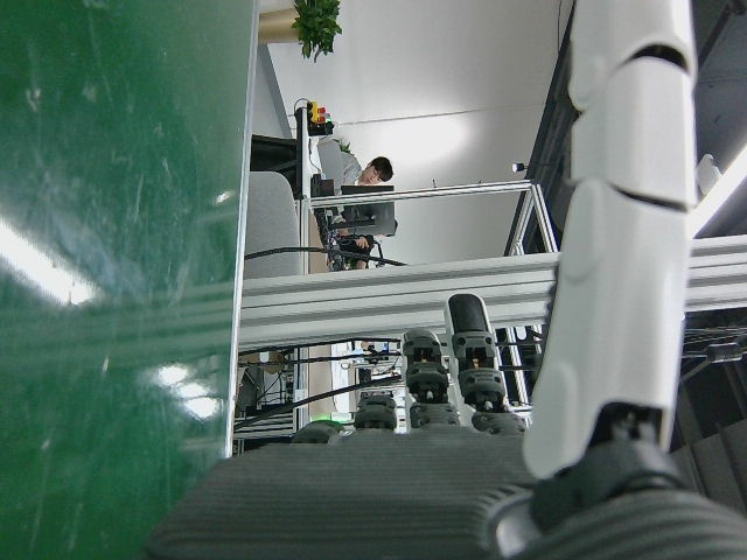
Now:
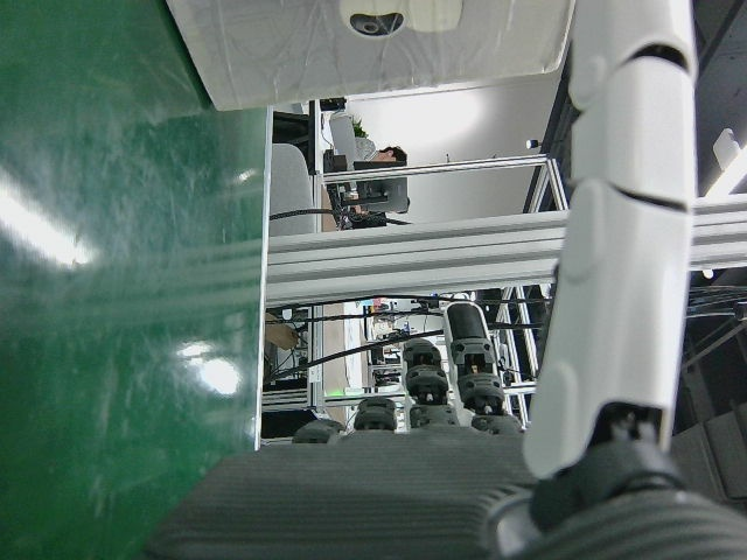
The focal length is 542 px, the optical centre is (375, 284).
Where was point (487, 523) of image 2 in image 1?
on the gripper
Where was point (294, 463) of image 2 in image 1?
on the gripper
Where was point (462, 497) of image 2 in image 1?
on the gripper
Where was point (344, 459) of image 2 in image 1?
on the gripper
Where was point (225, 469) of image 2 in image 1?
on the gripper
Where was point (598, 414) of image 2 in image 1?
on the gripper
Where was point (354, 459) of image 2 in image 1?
on the gripper
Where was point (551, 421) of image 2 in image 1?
on the gripper
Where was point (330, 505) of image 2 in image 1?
on the gripper
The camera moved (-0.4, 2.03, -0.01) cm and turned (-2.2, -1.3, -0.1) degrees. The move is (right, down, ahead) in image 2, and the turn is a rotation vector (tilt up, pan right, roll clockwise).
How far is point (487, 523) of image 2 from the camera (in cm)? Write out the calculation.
In image 1: it moves with the camera, so can't triangulate
Depth ≈ 7.5 cm
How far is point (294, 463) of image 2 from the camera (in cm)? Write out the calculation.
In image 1: it moves with the camera, so can't triangulate
Depth ≈ 9.3 cm
